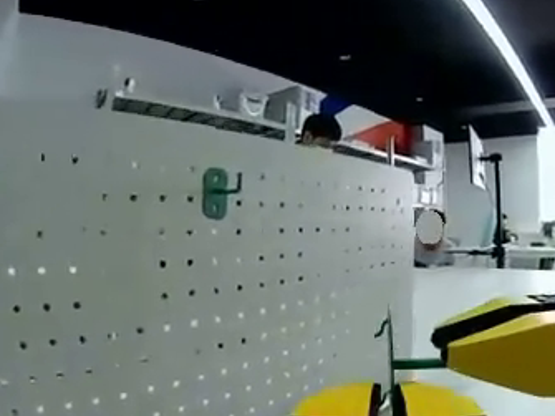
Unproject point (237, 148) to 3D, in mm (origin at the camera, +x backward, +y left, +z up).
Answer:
(-322, 38, 54)

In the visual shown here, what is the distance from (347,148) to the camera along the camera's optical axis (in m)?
3.562

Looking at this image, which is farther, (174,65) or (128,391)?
(174,65)

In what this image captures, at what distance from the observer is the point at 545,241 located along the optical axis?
3.018 metres

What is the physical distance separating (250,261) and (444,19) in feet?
10.300

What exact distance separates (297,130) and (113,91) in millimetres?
1614

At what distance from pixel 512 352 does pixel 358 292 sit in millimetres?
359

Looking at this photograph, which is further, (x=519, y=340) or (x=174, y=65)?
(x=174, y=65)

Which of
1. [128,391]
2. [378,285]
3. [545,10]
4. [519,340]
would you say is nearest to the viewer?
[519,340]

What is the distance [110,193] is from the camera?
24.8cm

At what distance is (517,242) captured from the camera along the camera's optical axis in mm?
3286

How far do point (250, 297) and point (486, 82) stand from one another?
4.371 metres

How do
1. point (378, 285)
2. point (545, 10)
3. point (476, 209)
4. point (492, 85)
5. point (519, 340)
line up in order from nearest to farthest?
point (519, 340)
point (378, 285)
point (545, 10)
point (492, 85)
point (476, 209)

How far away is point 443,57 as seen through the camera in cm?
315.5

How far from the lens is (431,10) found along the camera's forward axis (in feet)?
8.055

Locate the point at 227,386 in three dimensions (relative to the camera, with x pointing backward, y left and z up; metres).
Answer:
(-0.304, 0.057, -0.166)

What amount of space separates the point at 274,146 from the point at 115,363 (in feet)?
0.811

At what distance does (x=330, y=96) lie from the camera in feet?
13.598

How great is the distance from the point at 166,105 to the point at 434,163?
12.460ft

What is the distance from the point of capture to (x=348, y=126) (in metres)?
4.407

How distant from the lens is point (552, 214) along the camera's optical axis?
409.4cm

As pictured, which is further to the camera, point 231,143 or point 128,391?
point 231,143

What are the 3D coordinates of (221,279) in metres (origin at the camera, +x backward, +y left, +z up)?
(-0.309, 0.052, -0.062)
